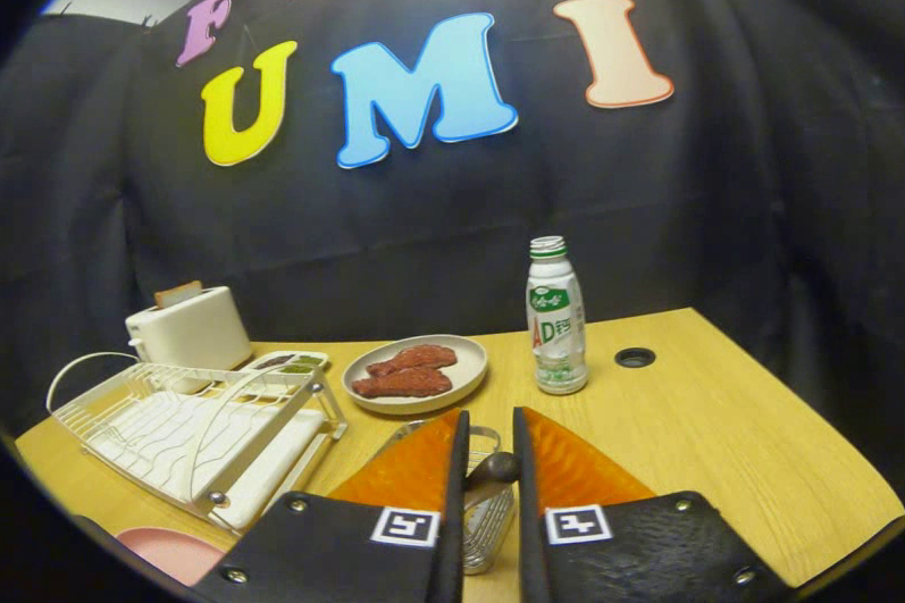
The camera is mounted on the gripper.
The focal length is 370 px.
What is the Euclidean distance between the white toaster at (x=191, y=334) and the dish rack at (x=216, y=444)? 268 millimeters.
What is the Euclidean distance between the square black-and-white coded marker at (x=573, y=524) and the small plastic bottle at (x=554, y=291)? 316 millimeters.
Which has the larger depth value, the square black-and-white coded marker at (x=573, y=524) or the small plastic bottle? The small plastic bottle.
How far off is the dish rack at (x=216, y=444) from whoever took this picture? 295 millimeters.
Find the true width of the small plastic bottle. 60 millimeters.
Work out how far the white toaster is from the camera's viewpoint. 459 millimeters.
